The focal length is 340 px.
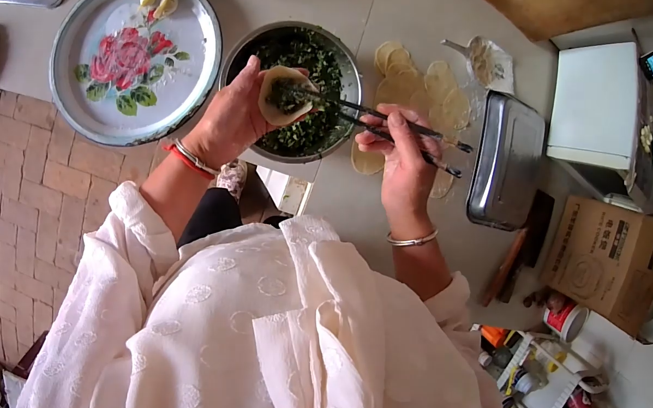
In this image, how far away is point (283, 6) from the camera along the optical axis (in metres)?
0.523

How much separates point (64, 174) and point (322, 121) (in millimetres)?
1195

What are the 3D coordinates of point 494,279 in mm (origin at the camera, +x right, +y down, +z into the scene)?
(431, 186, 754)

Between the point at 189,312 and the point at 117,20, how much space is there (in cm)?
53.6

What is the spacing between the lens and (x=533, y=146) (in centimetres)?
65.9

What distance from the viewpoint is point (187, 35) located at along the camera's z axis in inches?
19.01

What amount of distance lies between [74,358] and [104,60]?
508 millimetres

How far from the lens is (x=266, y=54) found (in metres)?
0.481

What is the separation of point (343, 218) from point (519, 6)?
66.0 centimetres

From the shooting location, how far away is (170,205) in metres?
0.337

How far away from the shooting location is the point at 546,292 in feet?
2.722

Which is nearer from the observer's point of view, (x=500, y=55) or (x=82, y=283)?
(x=82, y=283)

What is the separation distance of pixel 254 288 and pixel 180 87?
0.413 m

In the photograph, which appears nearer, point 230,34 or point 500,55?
point 230,34

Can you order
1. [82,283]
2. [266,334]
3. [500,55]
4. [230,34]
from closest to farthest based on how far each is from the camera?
[266,334], [82,283], [230,34], [500,55]

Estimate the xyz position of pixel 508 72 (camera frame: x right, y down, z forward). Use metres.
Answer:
(0.442, -0.298, 0.662)

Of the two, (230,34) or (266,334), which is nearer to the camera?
(266,334)

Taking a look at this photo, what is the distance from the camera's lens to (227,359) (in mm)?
183

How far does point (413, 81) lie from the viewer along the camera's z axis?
0.604 meters

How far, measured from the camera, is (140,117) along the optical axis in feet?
1.604

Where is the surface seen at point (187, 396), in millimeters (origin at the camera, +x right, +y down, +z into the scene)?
(-74, 111, 155)

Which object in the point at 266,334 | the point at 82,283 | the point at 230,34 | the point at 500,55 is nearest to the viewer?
the point at 266,334

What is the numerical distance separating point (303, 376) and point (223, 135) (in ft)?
0.869
